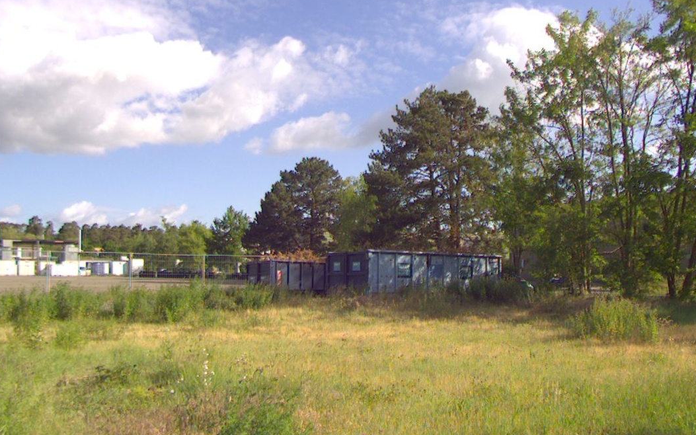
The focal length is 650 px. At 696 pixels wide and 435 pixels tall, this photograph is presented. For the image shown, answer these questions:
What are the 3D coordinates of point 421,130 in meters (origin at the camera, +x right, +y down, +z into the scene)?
(6.92, -7.94, 62.87)

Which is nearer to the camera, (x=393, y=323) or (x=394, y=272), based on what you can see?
(x=393, y=323)

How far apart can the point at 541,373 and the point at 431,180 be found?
5625cm

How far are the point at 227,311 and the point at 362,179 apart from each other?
59545 millimetres

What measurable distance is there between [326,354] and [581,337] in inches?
212

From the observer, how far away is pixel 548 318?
16017 millimetres

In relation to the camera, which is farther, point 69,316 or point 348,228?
point 348,228

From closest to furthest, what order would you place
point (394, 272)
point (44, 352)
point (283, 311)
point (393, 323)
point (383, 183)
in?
1. point (44, 352)
2. point (393, 323)
3. point (283, 311)
4. point (394, 272)
5. point (383, 183)

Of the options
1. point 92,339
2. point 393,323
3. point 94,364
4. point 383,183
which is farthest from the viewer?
point 383,183

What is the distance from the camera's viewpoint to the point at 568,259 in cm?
2202

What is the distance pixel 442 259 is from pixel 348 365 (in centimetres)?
1494

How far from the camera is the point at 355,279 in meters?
19.6

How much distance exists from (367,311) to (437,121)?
47831 mm

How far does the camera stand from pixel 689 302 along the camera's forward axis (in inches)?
709

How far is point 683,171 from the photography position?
61.7 feet

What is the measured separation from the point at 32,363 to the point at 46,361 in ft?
1.05

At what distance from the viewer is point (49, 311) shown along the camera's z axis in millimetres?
14332

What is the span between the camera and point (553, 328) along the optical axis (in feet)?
45.4

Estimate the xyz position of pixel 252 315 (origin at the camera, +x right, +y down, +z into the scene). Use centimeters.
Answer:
(-230, 225, 1539)

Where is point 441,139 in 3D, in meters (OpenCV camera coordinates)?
(9.77, -7.90, 69.72)

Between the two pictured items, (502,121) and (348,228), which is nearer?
(502,121)

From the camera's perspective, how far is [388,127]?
64.0 m

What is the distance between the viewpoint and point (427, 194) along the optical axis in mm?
59782
